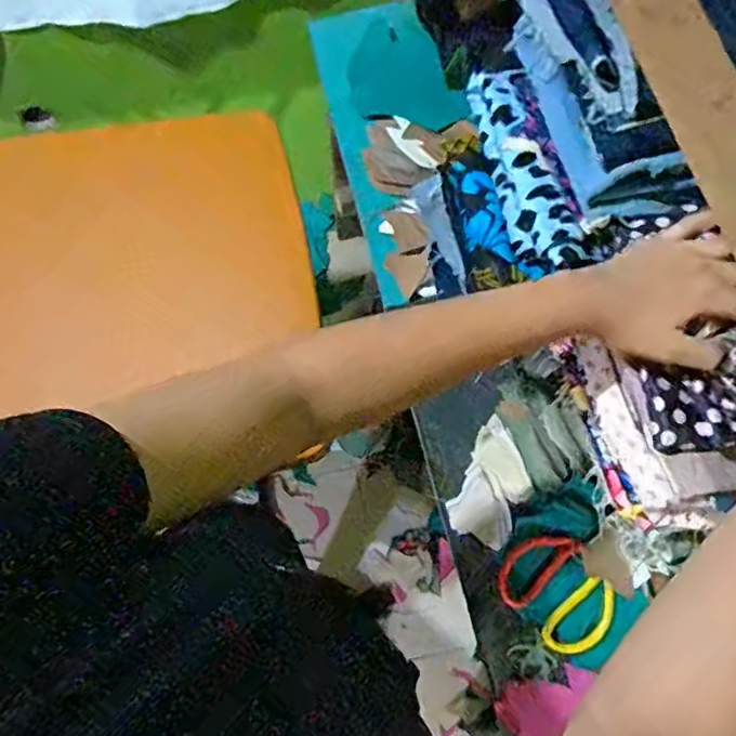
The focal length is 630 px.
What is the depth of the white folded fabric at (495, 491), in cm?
75.0
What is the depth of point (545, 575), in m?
0.71
